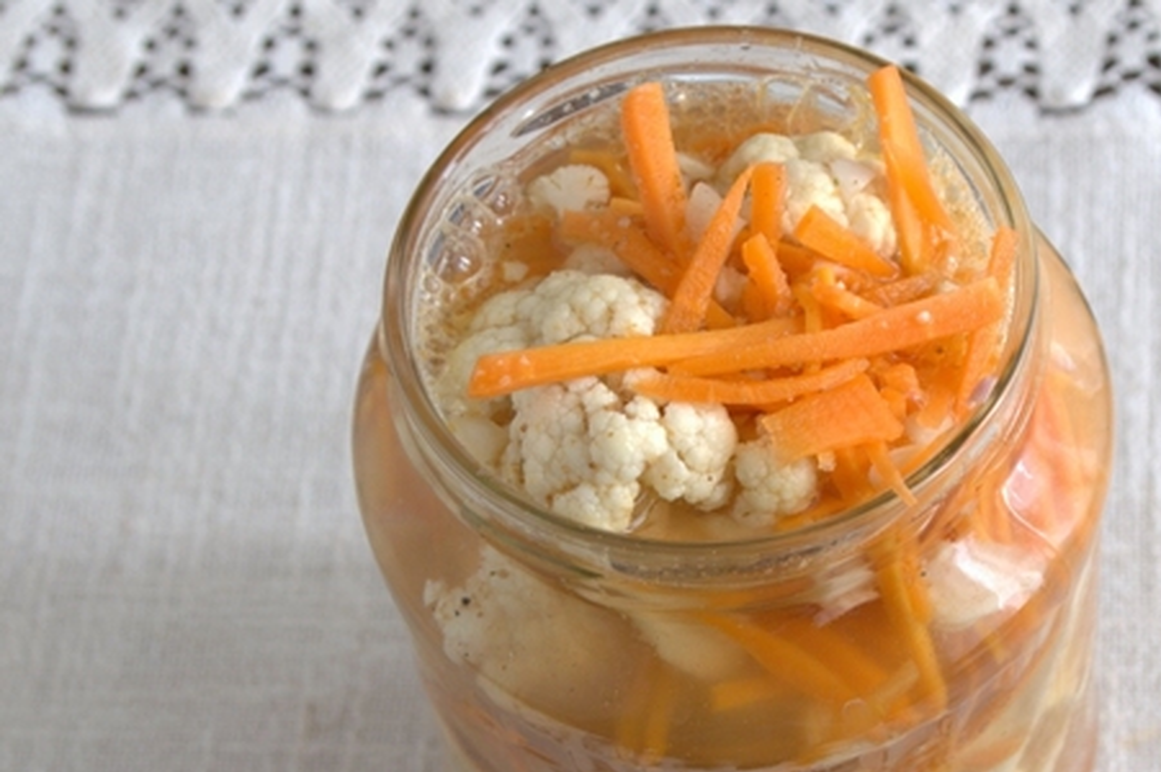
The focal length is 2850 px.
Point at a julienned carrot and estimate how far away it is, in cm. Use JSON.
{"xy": [611, 356], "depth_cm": 35.1}
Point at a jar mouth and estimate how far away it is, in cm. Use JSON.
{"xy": [580, 99], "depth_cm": 39.8}
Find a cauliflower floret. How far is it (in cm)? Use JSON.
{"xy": [588, 413], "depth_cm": 35.3}
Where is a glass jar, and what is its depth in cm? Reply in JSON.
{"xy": [755, 662], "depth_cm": 36.0}
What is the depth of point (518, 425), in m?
0.36
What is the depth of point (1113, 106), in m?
0.51
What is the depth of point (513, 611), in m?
0.37
